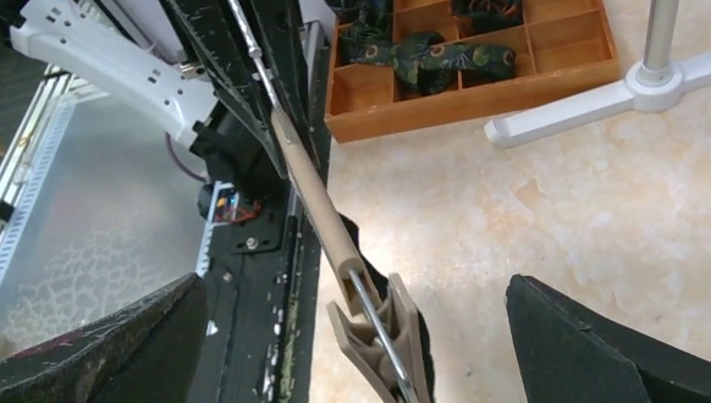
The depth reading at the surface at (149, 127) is 862mm.
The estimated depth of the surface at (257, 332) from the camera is 596mm.
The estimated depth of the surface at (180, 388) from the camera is 126mm.
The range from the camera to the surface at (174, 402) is 123mm.
